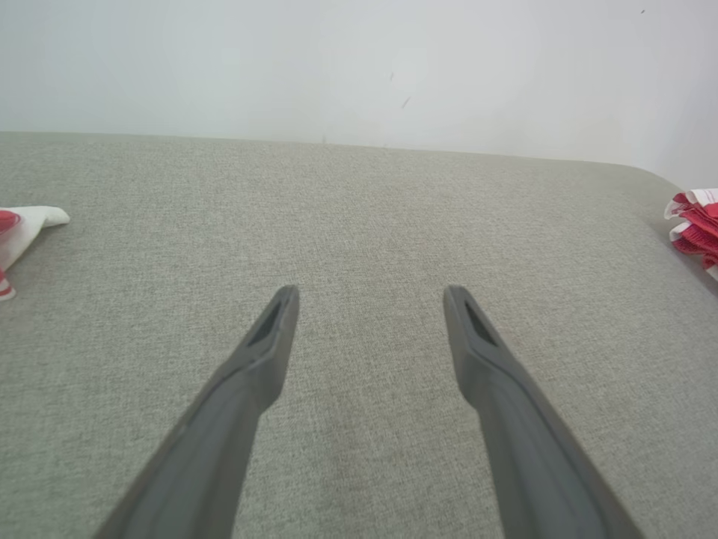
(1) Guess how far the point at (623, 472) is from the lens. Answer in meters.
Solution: The point at (623, 472) sits about 0.171 m away.
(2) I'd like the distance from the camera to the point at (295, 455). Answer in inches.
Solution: It's about 5.7 in away.
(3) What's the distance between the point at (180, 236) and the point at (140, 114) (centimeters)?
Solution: 32.5 cm or so.
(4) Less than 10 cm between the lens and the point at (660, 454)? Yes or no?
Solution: No
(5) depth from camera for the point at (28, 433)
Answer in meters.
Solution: 0.131 m.
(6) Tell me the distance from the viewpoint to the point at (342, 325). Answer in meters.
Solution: It's about 0.190 m away.
